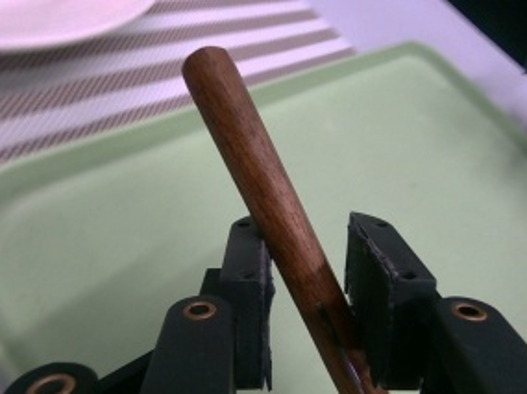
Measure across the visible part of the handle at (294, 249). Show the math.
Physical size ≈ 1.0 cm
Endpoints: (275, 259), (316, 239)
Size in the image = sqrt((316 - 275)^2 + (259 - 239)^2) = 46 px
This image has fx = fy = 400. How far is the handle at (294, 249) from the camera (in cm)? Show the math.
Depth = focal length * physical size / size in the image = 400 * 1.0 / 46 = 8.7 cm
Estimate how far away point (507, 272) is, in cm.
23.7
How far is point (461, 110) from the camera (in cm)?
33.4
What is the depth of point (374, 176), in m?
0.229
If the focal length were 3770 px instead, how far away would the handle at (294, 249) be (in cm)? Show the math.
Depth = focal length * physical size / size in the image = 3770 * 1.0 / 46 = 82.0 cm
